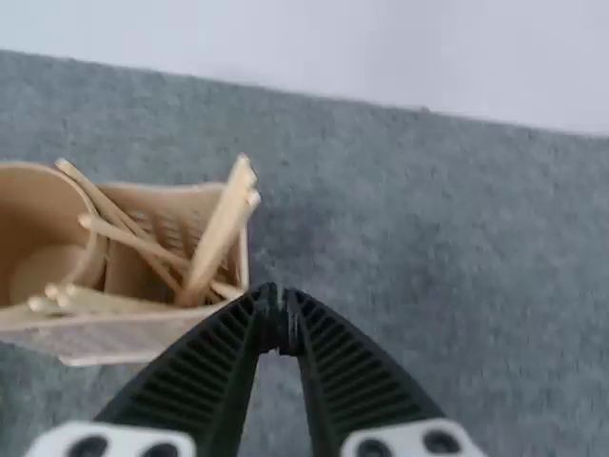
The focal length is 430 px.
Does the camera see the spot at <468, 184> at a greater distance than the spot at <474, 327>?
yes
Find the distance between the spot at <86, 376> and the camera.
Roughly 13.4 in from the viewpoint.
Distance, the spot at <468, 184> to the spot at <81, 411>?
That's roughly 16.0 in.
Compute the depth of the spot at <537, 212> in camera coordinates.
Approximately 17.6 in.
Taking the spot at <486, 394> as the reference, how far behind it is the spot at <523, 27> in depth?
Looks like 2.2 in.
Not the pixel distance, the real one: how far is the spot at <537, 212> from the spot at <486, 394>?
Somewhere around 7.7 in.
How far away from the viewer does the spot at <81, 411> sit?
12.9 in from the camera.
